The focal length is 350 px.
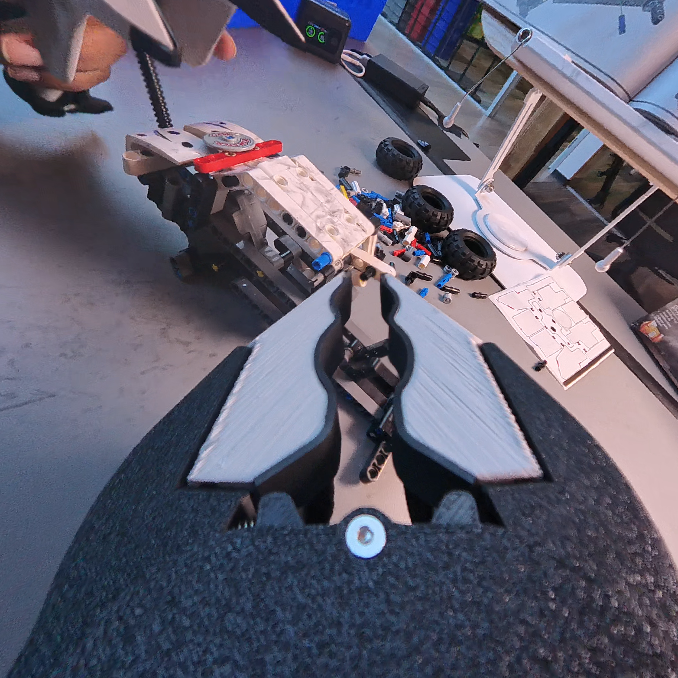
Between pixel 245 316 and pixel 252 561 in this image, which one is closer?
pixel 252 561

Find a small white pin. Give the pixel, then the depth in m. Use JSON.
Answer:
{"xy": [370, 263], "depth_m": 0.179}

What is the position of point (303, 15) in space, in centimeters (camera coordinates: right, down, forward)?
(-5.0, -45.7, 45.9)

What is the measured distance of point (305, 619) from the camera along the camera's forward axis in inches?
1.86

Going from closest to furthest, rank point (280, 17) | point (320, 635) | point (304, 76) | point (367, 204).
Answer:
point (320, 635), point (280, 17), point (367, 204), point (304, 76)

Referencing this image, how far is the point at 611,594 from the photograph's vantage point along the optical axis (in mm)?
48

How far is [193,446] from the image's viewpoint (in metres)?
0.074

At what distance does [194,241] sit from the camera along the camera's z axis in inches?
8.04

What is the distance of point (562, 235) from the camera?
1.622ft

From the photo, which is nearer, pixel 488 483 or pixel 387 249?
pixel 488 483

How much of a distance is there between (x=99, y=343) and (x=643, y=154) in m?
0.388

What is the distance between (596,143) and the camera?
2805 millimetres

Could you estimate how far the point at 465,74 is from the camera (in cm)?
379.2

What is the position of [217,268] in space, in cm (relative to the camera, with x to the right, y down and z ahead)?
(-6.7, -4.1, 20.0)

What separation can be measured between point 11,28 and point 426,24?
17.541 feet

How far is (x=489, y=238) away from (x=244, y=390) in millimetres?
374

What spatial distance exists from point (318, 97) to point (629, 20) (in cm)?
32.3

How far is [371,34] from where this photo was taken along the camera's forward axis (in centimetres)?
340.4
